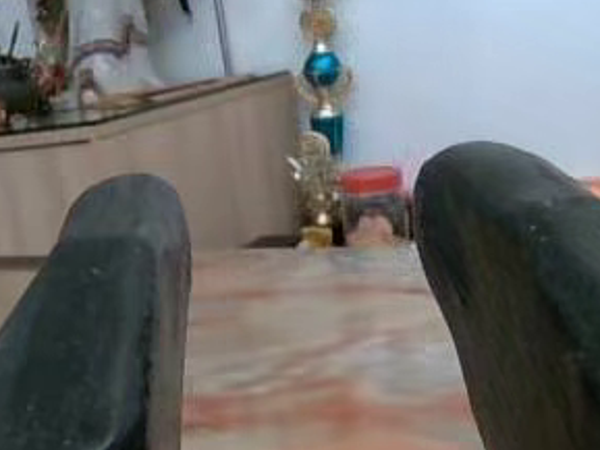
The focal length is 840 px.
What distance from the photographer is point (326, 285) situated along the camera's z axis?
2.632ft

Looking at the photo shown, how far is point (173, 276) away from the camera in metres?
0.082

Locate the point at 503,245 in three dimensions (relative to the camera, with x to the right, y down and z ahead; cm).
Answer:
(1.9, 0.2, 7.9)

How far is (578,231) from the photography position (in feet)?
0.244

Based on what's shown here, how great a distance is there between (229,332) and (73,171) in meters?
0.472

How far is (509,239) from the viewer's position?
78mm

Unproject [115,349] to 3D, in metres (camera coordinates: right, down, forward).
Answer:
(-0.015, 0.010, 0.065)

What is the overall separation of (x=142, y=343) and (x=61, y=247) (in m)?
0.016

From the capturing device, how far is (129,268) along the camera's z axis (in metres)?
0.073

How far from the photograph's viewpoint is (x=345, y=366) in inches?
23.46

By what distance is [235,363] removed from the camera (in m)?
0.627

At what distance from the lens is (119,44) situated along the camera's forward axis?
1411mm

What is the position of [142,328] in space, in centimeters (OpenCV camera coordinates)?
(-1.3, 0.9, 6.7)

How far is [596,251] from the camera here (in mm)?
72
